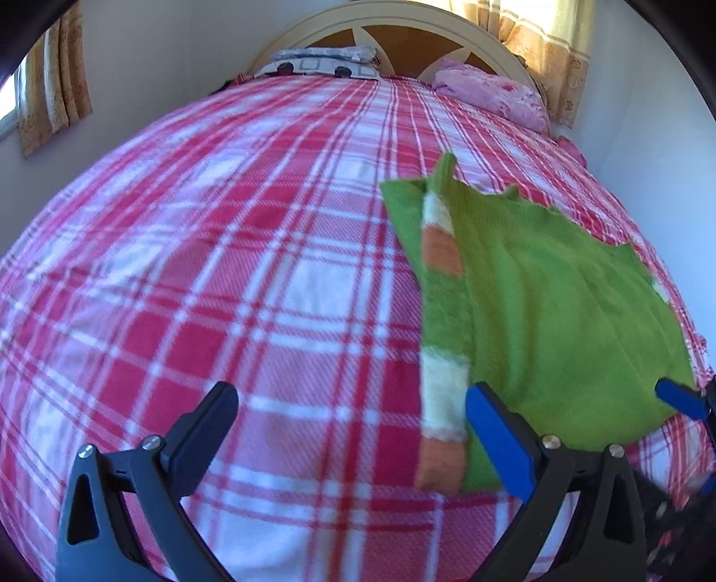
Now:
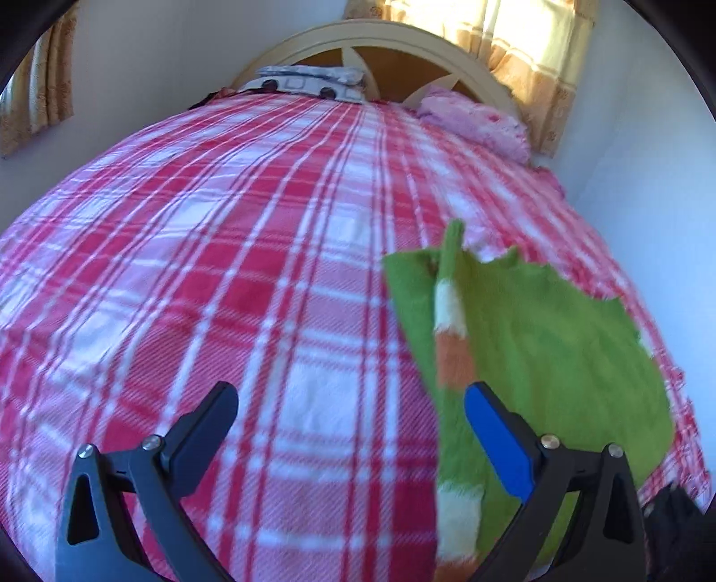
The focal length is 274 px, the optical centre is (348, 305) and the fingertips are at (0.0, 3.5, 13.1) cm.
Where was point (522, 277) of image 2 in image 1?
[520, 208]
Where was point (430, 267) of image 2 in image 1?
[422, 188]
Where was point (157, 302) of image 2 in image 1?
[188, 228]
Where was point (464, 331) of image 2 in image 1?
[450, 230]
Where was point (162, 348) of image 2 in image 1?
[190, 257]
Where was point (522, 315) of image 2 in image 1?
[517, 234]
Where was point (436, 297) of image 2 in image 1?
[424, 204]
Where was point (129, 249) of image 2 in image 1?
[163, 198]
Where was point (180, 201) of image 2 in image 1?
[207, 161]
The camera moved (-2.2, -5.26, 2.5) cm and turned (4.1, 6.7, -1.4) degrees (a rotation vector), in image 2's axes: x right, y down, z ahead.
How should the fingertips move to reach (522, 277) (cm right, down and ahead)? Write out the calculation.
Match in image 1: (520, 208)
Lens distortion: too large to triangulate
Depth ≈ 25.0 cm
Right of the camera ≈ 18.7 cm
Down from the camera ≈ -3.0 cm
From the fingertips = (right, down, depth) − fingertips = (18.7, -3.0, 25.0) − (0.0, 3.5, 13.1) = (18.7, -6.5, 11.9) cm
Between the fingers? no
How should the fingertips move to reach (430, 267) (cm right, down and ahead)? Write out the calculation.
Match in image 1: (422, 188)
Lens distortion: too large to triangulate
Depth ≈ 20.1 cm
Right of the camera ≈ 6.2 cm
Down from the camera ≈ -2.8 cm
From the fingertips = (right, down, depth) − fingertips = (6.2, -2.8, 20.1) − (0.0, 3.5, 13.1) = (6.2, -6.3, 7.0) cm
Between the fingers? no
